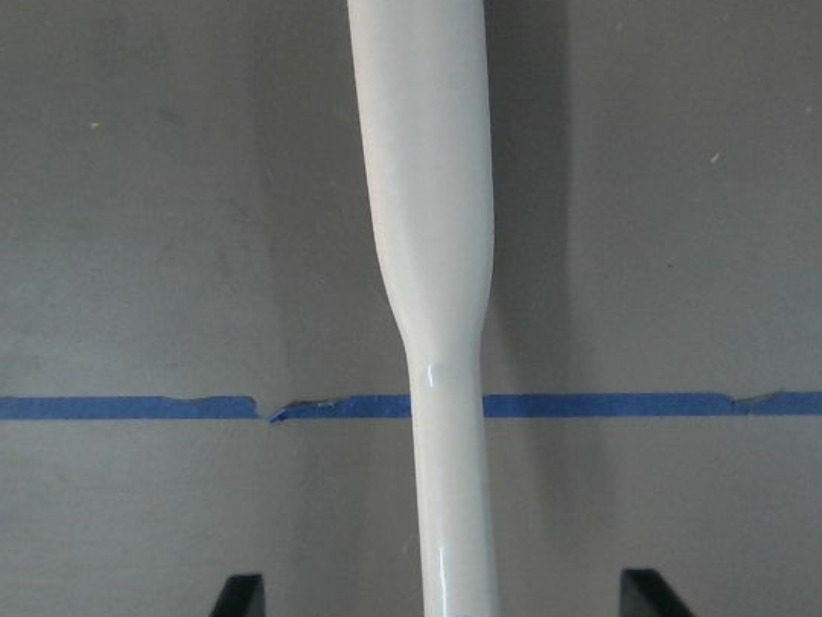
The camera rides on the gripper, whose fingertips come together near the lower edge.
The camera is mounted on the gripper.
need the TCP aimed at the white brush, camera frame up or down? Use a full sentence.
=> Judging by the wrist camera, the tool tip reaches alignment with the white brush by moving up.
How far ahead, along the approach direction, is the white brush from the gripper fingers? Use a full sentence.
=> The fingertips would draw even with the white brush after a forward move of 5.6 centimeters.
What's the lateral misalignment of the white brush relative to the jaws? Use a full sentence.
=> The side-to-side move that centers the gripper on the white brush is 0.4 centimeters left.
